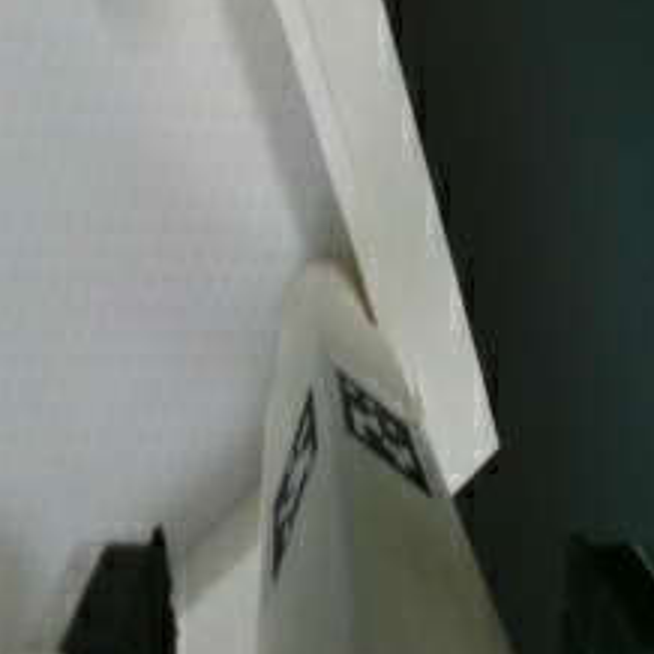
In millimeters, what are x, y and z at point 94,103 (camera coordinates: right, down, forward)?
(-78, -42, 161)

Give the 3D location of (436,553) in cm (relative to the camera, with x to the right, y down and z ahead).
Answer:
(1.9, 2.2, 8.1)

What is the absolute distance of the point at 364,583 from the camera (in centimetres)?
6.5

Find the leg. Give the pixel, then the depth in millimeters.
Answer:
(370, 445), 94 millimeters

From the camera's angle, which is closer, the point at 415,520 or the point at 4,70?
the point at 415,520

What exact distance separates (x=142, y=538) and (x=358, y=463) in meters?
0.134

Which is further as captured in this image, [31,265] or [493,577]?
[493,577]

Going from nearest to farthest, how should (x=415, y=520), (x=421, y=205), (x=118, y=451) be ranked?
1. (x=415, y=520)
2. (x=421, y=205)
3. (x=118, y=451)

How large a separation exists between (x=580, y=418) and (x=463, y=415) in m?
0.071

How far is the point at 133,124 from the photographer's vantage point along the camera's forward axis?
0.538 feet

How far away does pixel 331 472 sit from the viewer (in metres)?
0.081

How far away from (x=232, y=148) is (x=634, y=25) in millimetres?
153

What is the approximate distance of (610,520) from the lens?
0.213 metres

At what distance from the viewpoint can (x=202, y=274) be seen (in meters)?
0.175

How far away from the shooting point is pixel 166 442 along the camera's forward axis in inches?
7.24

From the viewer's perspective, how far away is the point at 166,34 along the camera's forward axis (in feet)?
0.525

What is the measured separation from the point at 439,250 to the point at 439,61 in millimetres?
44

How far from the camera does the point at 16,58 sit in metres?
0.157
